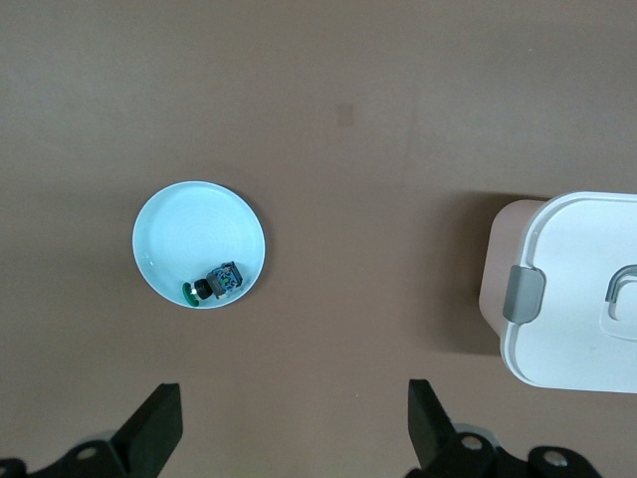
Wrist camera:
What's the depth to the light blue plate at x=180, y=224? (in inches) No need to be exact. approximately 22 inches
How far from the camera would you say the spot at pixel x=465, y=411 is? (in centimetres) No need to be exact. approximately 64 centimetres
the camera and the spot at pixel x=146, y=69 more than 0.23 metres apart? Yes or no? yes
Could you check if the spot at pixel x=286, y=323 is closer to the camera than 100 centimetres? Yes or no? yes
